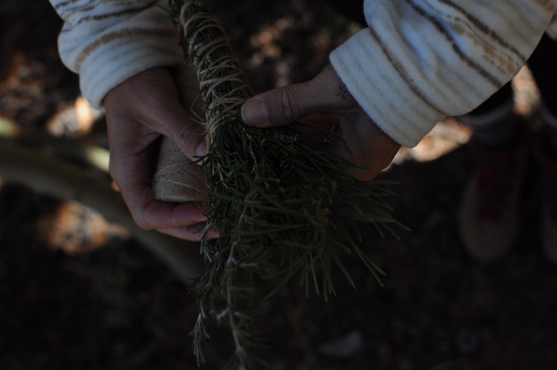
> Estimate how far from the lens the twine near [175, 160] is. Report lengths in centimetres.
39.4 cm
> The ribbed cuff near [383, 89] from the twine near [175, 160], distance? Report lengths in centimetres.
19.7 cm
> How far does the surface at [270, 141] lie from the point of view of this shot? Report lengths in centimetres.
33.4 cm
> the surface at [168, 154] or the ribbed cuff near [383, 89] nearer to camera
the ribbed cuff near [383, 89]
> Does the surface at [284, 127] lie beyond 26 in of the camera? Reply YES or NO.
NO
